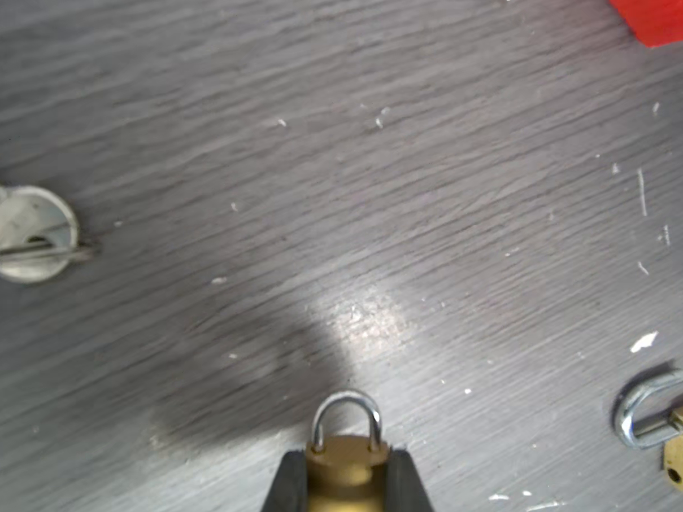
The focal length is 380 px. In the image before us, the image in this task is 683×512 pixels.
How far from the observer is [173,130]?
0.082 metres

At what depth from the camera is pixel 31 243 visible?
0.257 ft

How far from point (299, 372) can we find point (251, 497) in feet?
0.128

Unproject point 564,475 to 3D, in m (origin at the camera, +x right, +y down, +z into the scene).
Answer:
(0.090, 0.083, 0.152)

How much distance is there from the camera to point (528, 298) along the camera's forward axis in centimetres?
12.3

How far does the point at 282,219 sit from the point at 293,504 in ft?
0.189

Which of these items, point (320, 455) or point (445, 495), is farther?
point (445, 495)

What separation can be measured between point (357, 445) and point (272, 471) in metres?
0.033

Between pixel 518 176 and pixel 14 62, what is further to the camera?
pixel 518 176

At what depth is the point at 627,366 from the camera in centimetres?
14.7

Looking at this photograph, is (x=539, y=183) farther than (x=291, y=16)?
Yes

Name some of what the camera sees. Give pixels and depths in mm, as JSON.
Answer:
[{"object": "small brass padlock", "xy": [347, 499], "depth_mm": 85}, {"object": "key", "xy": [27, 235], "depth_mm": 78}]

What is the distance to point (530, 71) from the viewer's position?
10.4cm

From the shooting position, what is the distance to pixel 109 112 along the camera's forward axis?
0.078 meters

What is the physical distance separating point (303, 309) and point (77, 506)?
2.87 inches

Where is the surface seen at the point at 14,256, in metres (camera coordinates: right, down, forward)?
(-0.067, 0.000, 0.078)

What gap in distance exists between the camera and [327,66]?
0.088 metres

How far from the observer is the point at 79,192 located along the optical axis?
0.079m
